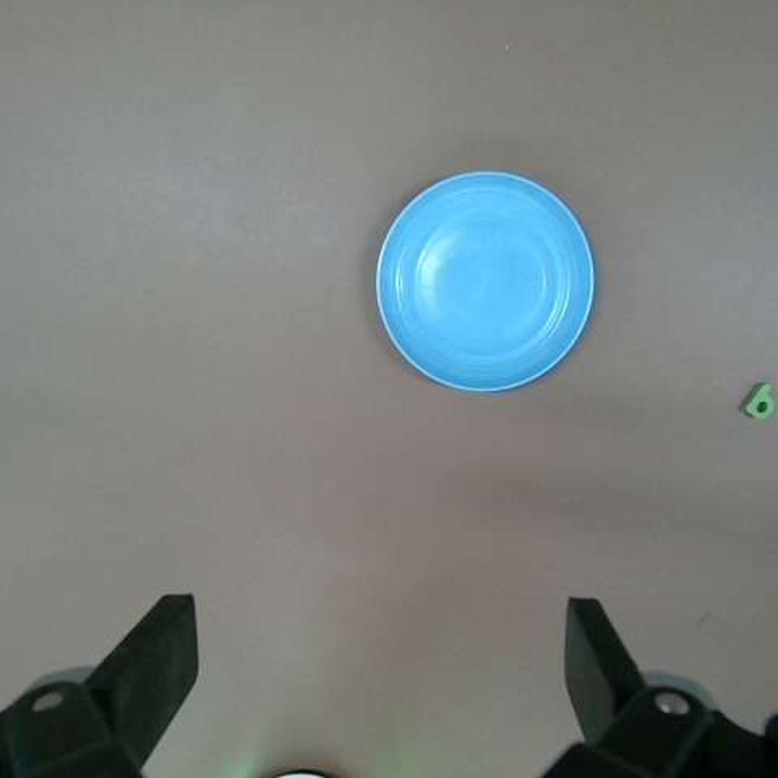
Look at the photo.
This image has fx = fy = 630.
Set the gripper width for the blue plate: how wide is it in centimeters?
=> 20
